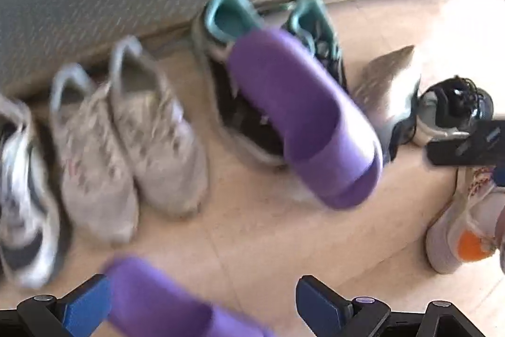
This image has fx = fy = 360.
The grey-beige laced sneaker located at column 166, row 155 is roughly 0.08 m across.
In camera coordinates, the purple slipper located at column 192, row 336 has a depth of 0.37 m.
